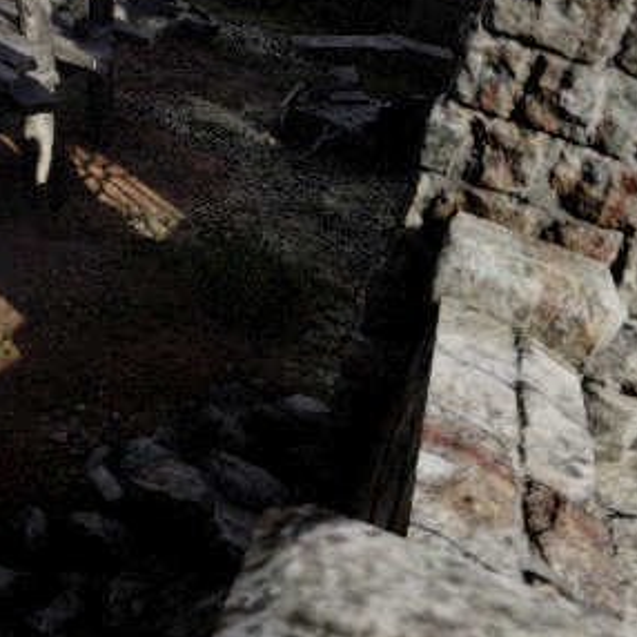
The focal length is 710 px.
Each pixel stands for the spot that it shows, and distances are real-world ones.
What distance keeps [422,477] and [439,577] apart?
1489 millimetres

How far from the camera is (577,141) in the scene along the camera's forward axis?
370cm

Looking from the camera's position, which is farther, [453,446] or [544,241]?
[544,241]

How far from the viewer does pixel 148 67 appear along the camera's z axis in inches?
724

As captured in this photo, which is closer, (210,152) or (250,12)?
(210,152)

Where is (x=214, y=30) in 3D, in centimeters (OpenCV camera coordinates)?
(-319, -857, 2330)

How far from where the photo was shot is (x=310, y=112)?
50.2ft

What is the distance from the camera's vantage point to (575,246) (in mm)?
3884

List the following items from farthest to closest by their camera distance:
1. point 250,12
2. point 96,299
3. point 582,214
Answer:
point 250,12 → point 96,299 → point 582,214

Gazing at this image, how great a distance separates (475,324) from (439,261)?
1.26ft

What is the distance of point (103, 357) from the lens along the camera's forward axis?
750 centimetres

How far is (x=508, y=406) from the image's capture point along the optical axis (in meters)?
2.78

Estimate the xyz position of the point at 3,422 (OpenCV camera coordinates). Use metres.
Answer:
(-2.83, 0.95, 6.25)

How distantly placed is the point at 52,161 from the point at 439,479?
1113 cm

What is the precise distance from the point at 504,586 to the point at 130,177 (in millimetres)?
12162

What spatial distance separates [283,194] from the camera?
13082 millimetres

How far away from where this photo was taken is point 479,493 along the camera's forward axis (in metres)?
2.17

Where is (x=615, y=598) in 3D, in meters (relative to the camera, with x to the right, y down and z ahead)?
(0.93, 0.88, 2.15)

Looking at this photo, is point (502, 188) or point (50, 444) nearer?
point (502, 188)

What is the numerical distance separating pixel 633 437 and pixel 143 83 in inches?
599

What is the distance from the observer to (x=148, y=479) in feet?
16.7

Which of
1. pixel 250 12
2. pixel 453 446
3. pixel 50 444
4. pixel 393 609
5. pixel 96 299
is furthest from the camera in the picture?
pixel 250 12

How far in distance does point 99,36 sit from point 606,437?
1031 cm
